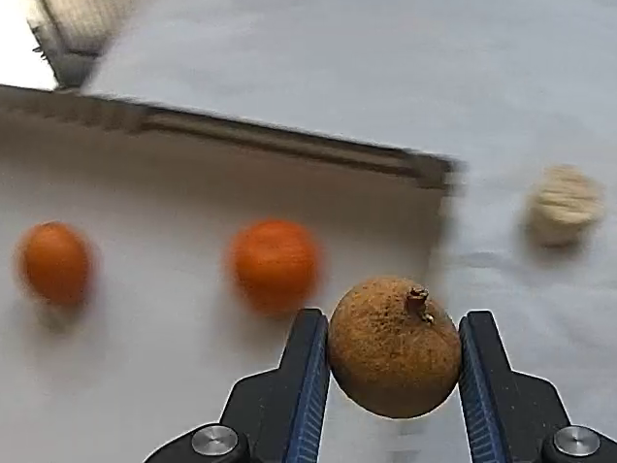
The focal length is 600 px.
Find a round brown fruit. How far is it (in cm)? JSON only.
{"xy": [394, 358], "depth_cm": 10.5}
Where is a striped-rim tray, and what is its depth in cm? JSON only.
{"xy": [205, 128], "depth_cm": 22.2}
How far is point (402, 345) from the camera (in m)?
0.106
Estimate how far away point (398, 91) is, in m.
0.271
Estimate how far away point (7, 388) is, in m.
0.189
